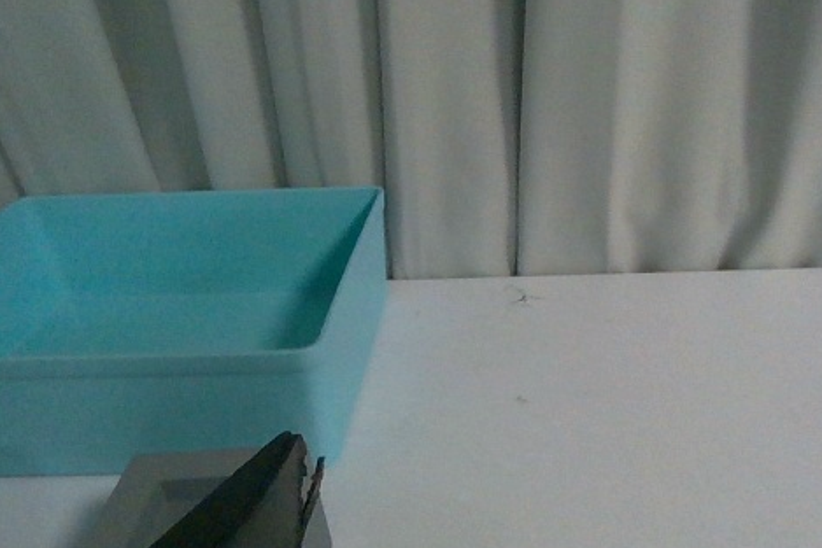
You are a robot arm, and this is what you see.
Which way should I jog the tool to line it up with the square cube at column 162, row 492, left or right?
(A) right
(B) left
B

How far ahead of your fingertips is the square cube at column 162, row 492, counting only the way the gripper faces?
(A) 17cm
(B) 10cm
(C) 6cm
A

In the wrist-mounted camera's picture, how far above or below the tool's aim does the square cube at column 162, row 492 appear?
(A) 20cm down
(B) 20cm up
A

